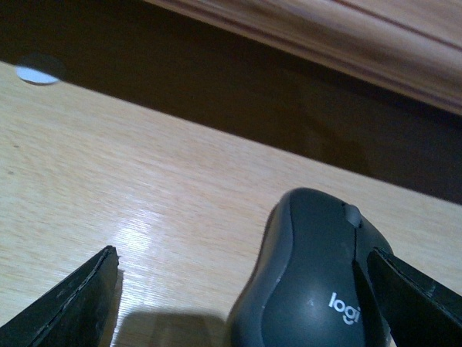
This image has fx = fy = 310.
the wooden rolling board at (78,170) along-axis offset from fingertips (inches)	2
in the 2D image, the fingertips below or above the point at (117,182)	below
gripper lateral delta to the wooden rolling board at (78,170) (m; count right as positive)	-0.07
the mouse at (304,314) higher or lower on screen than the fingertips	lower
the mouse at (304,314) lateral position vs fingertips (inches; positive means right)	1
